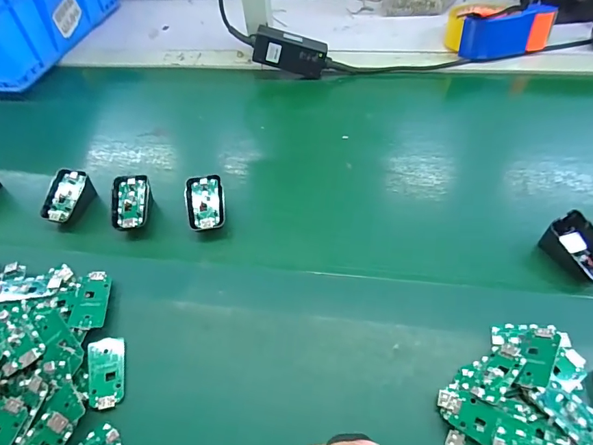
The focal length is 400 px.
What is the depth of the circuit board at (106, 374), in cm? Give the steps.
Opposite edges: (106, 337), (106, 409)
True span ≈ 6.7 cm
Span in the image = 409 - 337 = 72 px
Distance from the camera = focal length · true span / span in the image = 400 · 6.7 / 72 = 37.2 cm
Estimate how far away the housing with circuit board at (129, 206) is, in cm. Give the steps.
Opposite edges: (130, 175), (130, 230)
True span ≈ 6.7 cm
Span in the image = 230 - 175 = 55 px
Distance from the camera = focal length · true span / span in the image = 400 · 6.7 / 55 = 48.7 cm
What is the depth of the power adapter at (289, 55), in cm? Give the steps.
Opposite edges: (254, 42), (325, 63)
True span ≈ 12.0 cm
Span in the image = √((325 - 254)² + (63 - 42)²) = 74 px
Distance from the camera = focal length · true span / span in the image = 400 · 12.0 / 74 = 64.9 cm
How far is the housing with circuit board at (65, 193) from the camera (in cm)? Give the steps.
Opposite edges: (79, 170), (60, 224)
True span ≈ 7.2 cm
Span in the image = √((79 - 60)² + (224 - 170)²) = 57 px
Distance from the camera = focal length · true span / span in the image = 400 · 7.2 / 57 = 50.5 cm
